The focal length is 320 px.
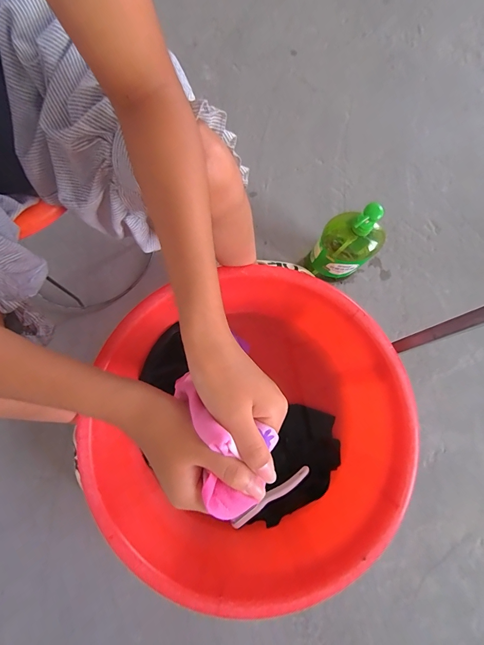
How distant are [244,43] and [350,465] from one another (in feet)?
3.741

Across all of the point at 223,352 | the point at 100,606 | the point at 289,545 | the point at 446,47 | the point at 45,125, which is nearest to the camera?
the point at 223,352

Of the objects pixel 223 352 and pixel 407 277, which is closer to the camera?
pixel 223 352

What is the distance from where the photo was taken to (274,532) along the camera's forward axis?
0.630 meters

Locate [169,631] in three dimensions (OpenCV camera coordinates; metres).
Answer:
(-0.149, 0.639, 0.666)

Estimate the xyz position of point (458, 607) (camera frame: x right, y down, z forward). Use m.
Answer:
(0.459, 0.606, 0.686)

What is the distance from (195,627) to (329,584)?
1.149 ft

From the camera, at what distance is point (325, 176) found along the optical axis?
0.839 metres

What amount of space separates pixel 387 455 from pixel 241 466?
1.578ft

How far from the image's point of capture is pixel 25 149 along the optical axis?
0.385 m

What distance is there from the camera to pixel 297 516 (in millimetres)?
656

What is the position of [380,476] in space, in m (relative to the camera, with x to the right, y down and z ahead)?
(0.255, 0.283, 0.593)

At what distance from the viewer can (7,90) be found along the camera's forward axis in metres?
0.352

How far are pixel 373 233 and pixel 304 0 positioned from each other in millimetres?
867

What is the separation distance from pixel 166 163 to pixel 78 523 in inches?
28.82

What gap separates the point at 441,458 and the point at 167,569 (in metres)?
0.618

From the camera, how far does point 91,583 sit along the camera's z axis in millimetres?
666

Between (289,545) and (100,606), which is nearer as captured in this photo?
(289,545)

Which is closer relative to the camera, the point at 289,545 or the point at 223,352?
the point at 223,352

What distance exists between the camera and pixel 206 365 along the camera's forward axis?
0.223 meters

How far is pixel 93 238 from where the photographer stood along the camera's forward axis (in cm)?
80.5

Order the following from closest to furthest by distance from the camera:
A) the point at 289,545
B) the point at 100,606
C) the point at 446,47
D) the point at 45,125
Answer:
the point at 45,125
the point at 289,545
the point at 100,606
the point at 446,47

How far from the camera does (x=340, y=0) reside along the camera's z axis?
96.5cm
